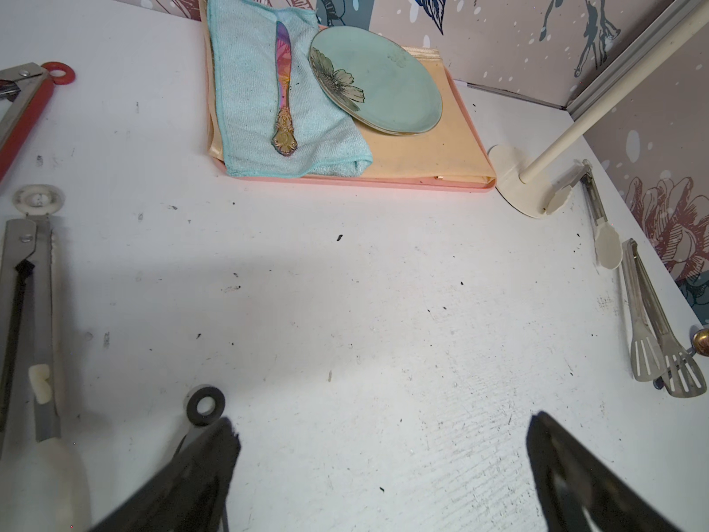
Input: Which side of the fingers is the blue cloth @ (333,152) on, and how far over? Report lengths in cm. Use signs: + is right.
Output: -4.5
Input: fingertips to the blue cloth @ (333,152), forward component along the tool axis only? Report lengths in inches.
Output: 10.2
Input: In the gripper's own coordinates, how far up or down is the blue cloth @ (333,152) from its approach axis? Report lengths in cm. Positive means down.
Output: -4.2
